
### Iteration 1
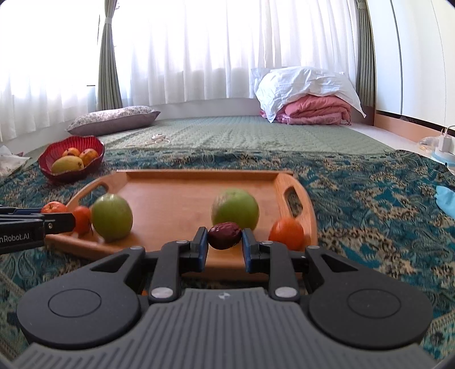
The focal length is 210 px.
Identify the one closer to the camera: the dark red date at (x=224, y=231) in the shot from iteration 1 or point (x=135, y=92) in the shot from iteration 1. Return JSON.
{"value": "dark red date at (x=224, y=231) in the shot from iteration 1"}

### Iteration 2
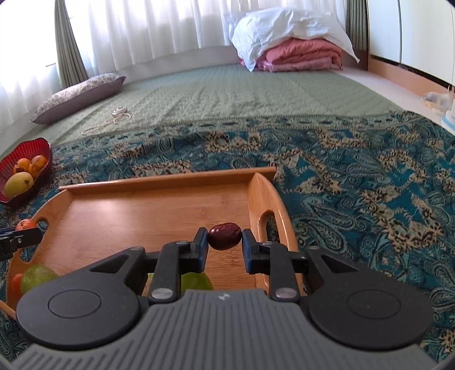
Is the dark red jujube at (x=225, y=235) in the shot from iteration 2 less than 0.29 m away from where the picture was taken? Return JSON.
{"value": true}
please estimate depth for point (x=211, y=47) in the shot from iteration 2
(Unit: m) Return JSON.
{"value_m": 1.29}
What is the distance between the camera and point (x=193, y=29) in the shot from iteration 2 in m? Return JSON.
{"value_m": 1.20}
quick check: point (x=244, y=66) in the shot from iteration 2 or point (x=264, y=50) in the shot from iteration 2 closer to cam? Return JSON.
{"value": "point (x=264, y=50) in the shot from iteration 2"}
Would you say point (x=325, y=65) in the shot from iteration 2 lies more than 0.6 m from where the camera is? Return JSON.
{"value": true}
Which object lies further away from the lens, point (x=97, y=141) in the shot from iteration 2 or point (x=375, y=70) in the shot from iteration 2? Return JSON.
{"value": "point (x=375, y=70) in the shot from iteration 2"}
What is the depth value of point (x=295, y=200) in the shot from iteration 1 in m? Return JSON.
{"value_m": 0.34}
